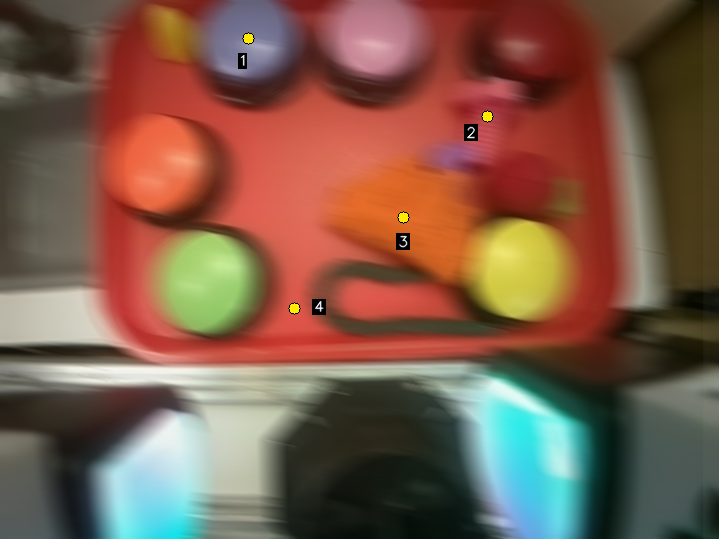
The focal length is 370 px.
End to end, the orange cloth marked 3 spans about 9.8 centimeters.
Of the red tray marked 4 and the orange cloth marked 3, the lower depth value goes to the orange cloth.
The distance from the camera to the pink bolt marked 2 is 27.2 centimeters.
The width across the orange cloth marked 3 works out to 6.6 centimeters.
